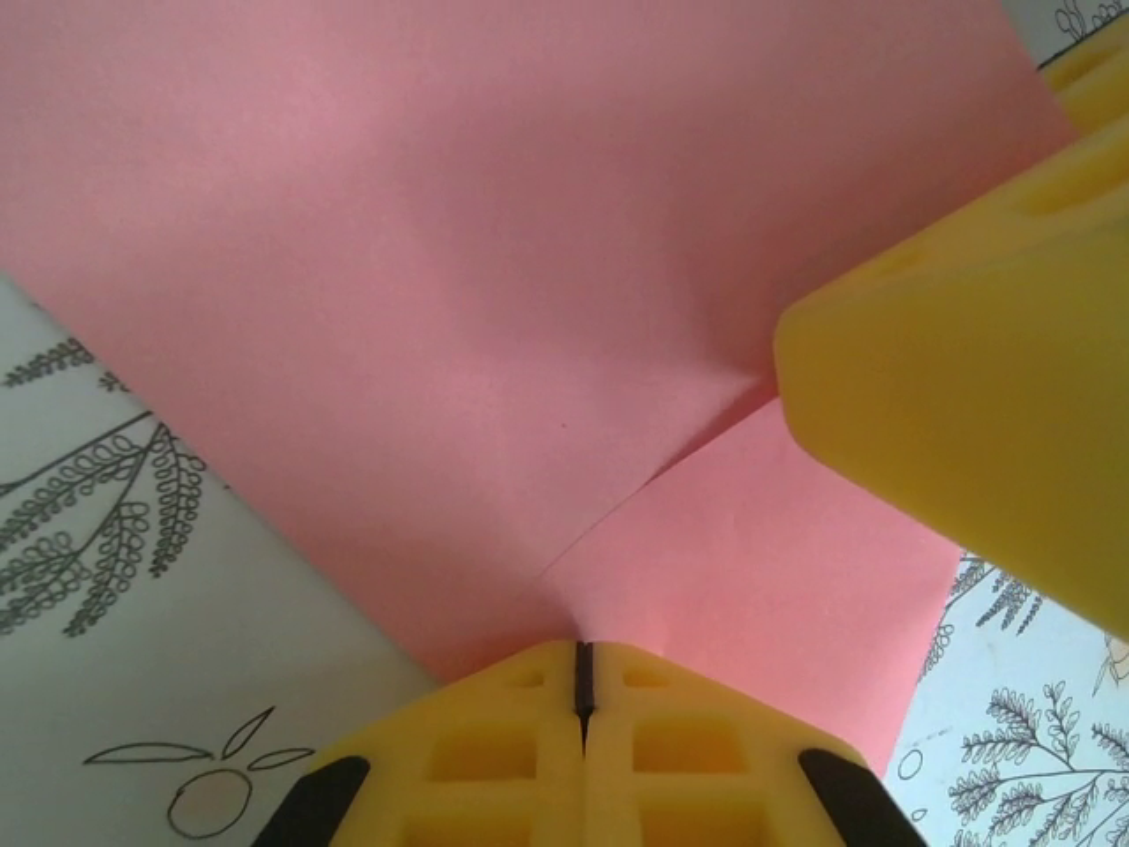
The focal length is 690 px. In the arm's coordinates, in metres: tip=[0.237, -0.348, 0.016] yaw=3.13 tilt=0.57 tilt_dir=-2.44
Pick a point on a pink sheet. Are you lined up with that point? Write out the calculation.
Pink sheet: pixel (445, 265)
Where the gripper would land: (576, 669)
Offset right in the picture ≈ -0.017 m
Offset up in the picture ≈ 0.055 m
Picture right, in the arm's axes = (cos(yaw), sin(yaw)) = (cos(3.13), sin(3.13)) = (-1.000, 0.012)
Picture up, in the arm's axes = (-sin(yaw), cos(yaw)) = (-0.012, -1.000)
Move = offset right × picture right + offset up × picture up = -0.017 × (-1.000, 0.012) + 0.055 × (-0.012, -1.000) = (0.016, -0.055) m
New position = tip + move = (0.237, -0.348) + (0.016, -0.055) = (0.253, -0.403) m
Distance to move = √(0.016² + (-0.055)²) = 0.057 m
Lined up (within 0.02 m)? 0.057 ≥ 0.02, so no
